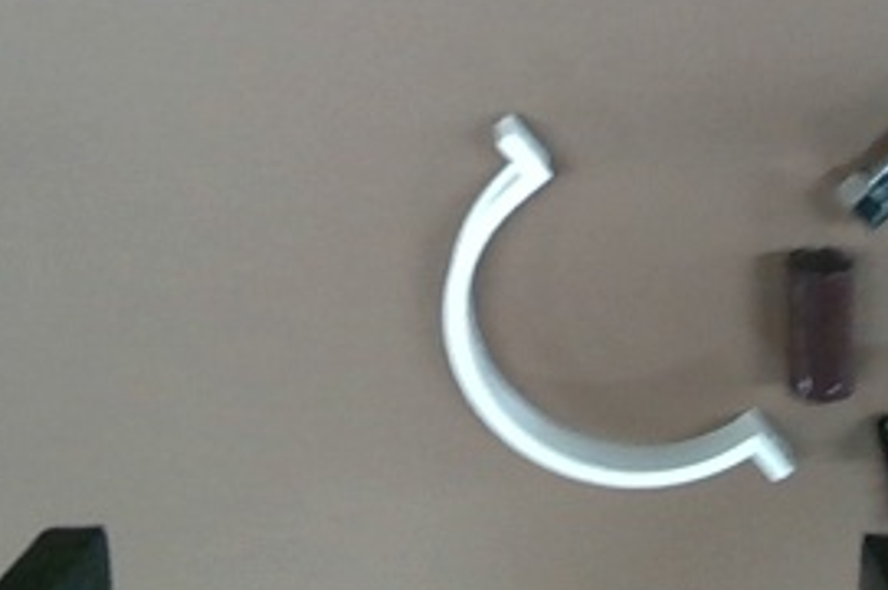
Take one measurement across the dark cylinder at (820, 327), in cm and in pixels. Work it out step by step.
Physical span: about 6.5 cm
Opposite edges: (820, 250), (820, 401)
Span in pixels = 401 - 250 = 151 px
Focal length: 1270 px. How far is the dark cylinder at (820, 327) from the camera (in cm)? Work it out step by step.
Depth = focal length * physical span / span in pixels = 1270 * 6.5 / 151 = 54.7 cm
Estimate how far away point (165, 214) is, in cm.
55.5
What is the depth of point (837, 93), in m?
0.532
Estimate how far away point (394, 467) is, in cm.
58.7
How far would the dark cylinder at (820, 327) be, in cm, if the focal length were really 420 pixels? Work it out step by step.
Depth = focal length * physical span / span in pixels = 420 * 6.5 / 151 = 18.1 cm
